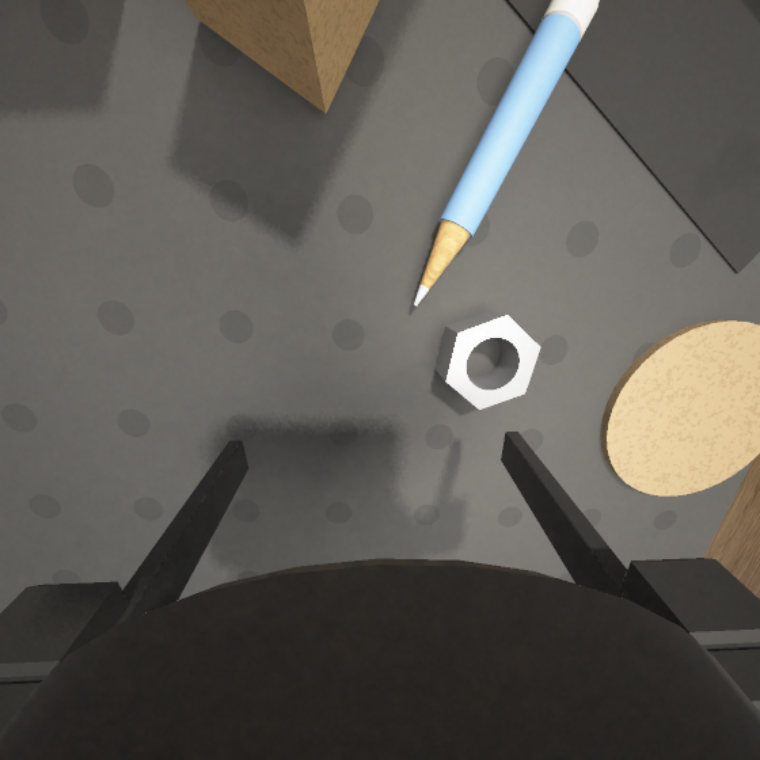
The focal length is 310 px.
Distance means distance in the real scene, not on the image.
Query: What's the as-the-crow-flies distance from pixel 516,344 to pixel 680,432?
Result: 4in.
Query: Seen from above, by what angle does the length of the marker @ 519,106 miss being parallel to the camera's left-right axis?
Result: 63 deg.
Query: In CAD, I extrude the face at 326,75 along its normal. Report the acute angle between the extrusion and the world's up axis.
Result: 90 deg.
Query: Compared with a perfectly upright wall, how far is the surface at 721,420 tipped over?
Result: 90 deg.
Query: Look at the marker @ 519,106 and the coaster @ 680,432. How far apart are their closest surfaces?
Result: 4in.
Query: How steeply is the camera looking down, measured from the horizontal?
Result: 71 deg.
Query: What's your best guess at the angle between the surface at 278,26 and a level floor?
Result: 90 deg.
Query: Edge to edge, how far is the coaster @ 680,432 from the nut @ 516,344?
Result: 2in.
